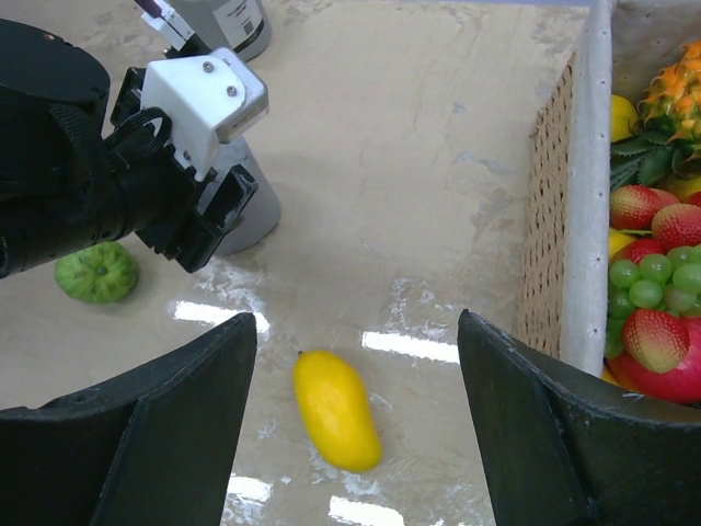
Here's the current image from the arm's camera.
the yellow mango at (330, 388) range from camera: 390 millimeters.
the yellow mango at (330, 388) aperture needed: 62 millimeters.
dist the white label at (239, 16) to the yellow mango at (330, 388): 460 millimeters.
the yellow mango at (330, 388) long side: 112 millimeters.
